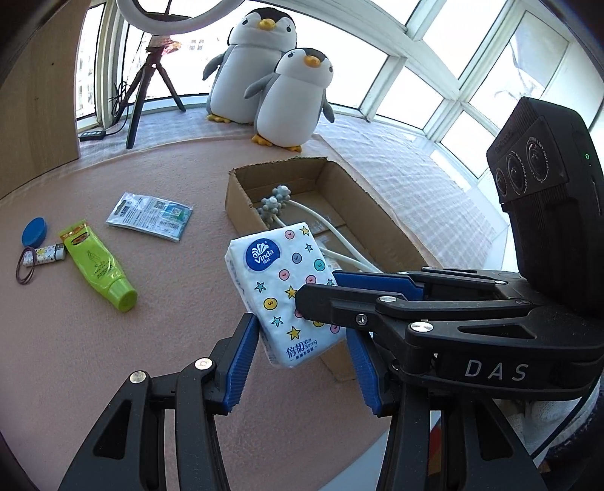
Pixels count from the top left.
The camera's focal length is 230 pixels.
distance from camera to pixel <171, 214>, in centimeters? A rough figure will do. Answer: 25 centimeters
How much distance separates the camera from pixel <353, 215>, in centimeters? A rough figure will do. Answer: 34 centimeters
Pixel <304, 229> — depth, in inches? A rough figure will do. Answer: 5 inches
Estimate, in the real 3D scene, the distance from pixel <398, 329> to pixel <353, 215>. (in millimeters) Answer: 283 millimeters
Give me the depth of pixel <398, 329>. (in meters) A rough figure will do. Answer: 0.07 meters
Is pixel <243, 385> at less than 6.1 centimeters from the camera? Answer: no
